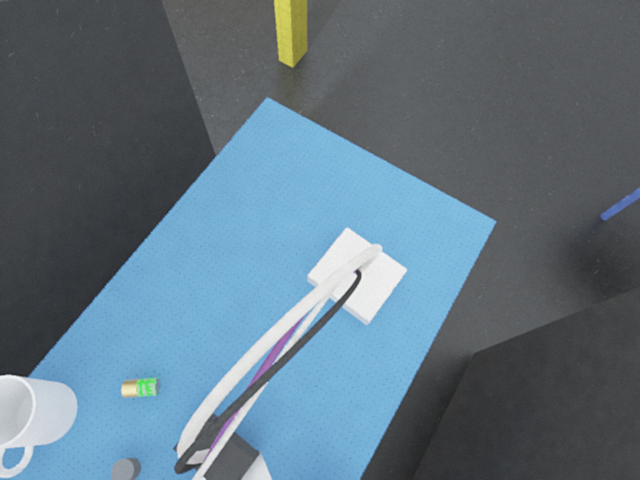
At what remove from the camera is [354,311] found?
0.720 meters

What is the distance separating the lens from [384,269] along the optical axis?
741mm

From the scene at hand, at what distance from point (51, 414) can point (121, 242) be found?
2.054 feet

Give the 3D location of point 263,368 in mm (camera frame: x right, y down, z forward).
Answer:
(-58, 131, 451)

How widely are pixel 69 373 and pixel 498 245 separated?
1.462 m

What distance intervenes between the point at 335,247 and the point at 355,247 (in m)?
0.034

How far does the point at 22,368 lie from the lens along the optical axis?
3.562 feet

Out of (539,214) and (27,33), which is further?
(539,214)

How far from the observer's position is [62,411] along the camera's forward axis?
0.641m

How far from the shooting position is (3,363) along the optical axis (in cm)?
101.5

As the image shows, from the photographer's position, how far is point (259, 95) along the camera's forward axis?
6.279 ft

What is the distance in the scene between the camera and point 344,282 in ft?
2.398

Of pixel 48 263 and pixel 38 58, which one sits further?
pixel 48 263

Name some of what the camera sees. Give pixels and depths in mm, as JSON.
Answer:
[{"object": "cylinder", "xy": [126, 469], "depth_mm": 627}, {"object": "battery", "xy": [141, 387], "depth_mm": 672}]

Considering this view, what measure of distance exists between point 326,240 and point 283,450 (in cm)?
34.8

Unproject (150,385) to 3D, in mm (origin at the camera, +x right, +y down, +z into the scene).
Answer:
(-257, 221, 674)

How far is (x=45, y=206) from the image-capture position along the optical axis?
2.889 ft

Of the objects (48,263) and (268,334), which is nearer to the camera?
(268,334)
